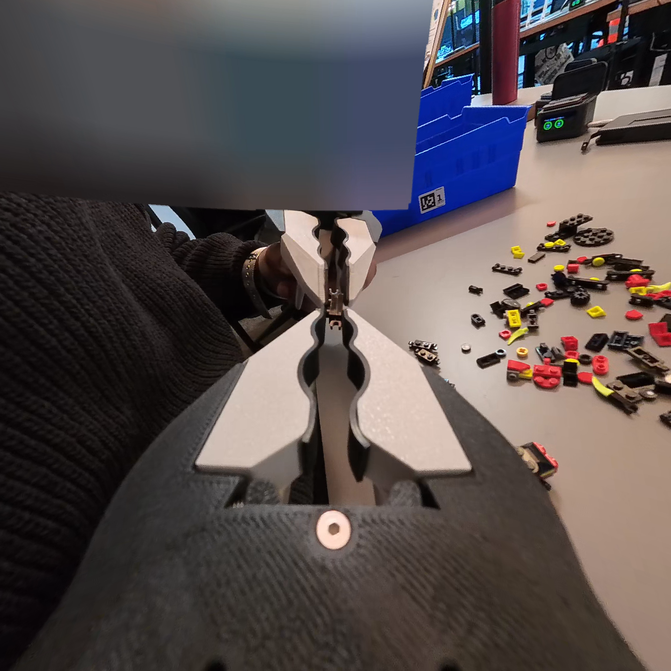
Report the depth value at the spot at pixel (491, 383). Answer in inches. Around 8.6in.
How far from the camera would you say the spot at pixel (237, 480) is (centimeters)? Depth: 6.2cm.
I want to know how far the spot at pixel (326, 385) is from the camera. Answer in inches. The spot at pixel (326, 385) sits about 11.0in away.
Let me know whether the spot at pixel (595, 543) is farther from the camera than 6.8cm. yes
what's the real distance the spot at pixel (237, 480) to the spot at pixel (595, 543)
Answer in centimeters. My estimate is 18.2cm.
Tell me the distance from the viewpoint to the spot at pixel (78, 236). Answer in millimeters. Roughly 153mm from the viewpoint.
